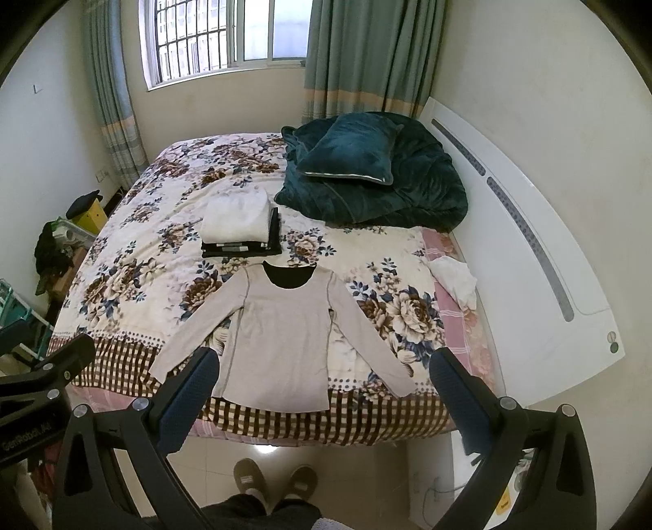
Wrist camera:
### Which has the larger depth value, the spot at pixel (416, 443) or the spot at pixel (394, 391)?
the spot at pixel (416, 443)

### From where this photo was taken, how far away is the spot at pixel (297, 203)? Use meters.
1.065 meters

### From where this photo was taken, how far away is the spot at pixel (417, 332)? Use meters.
0.774 meters

### ok so the spot at pixel (150, 179) and the spot at pixel (496, 179), which one is further away from the camera in this shot
the spot at pixel (150, 179)

